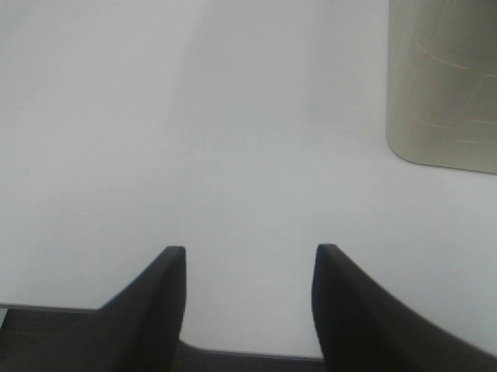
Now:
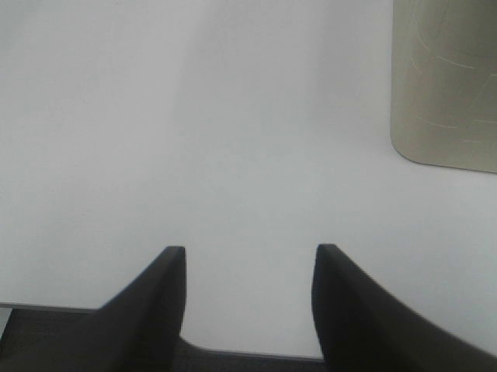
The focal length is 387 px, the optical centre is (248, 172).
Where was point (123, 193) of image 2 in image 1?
[120, 193]
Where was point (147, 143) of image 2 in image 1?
[144, 144]
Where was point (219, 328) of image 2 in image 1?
[216, 328]
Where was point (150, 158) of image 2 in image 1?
[147, 159]
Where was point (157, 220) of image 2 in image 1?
[154, 220]
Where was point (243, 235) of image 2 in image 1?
[240, 235]
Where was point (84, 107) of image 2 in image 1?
[81, 108]
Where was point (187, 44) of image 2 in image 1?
[185, 45]
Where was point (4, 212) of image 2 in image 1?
[1, 213]
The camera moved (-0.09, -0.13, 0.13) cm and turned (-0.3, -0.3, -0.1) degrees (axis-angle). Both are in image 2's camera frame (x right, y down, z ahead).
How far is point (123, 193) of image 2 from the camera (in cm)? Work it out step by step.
Same point in image 1: (120, 193)
Lens distortion: small
With the camera's turn undone = (120, 193) rotated by (0.3, 0.3, 0.1) degrees = (122, 191)
Shift in y = 191 - 193 = -2 px, too small to triangulate
Depth by eye: about 37.7 cm
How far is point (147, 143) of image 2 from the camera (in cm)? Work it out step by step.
Same point in image 1: (144, 144)
Lens distortion: small
With the camera's turn undone = (144, 144) rotated by (0.3, 0.3, 0.1) degrees = (146, 142)
Shift in x = 146 - 147 = -1 px, too small to triangulate
Depth by eye: about 40.7 cm
